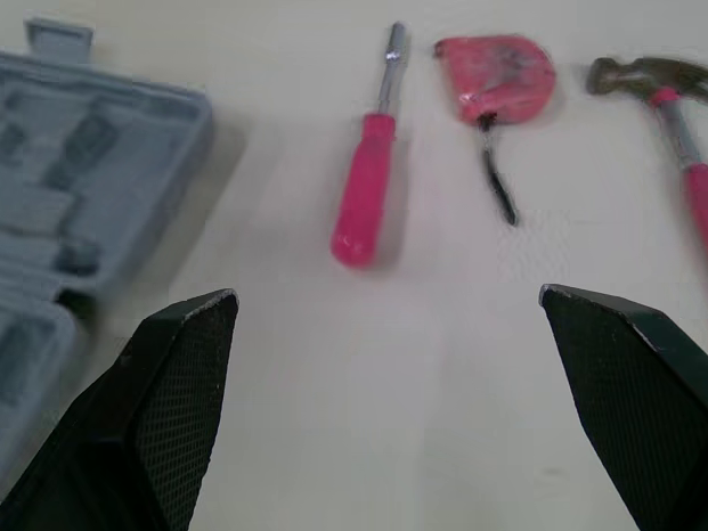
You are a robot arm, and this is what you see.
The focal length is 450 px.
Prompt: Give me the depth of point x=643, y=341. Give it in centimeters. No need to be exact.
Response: Its depth is about 7 cm.

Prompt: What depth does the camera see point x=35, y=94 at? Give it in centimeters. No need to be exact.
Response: About 26 cm from the camera.

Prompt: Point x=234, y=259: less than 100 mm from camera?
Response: no

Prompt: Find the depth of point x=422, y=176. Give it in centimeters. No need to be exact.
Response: Approximately 23 cm.

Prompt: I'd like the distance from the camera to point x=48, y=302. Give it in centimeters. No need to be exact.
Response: 19 cm, roughly.

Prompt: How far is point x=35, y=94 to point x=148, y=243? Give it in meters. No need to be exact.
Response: ~0.13 m

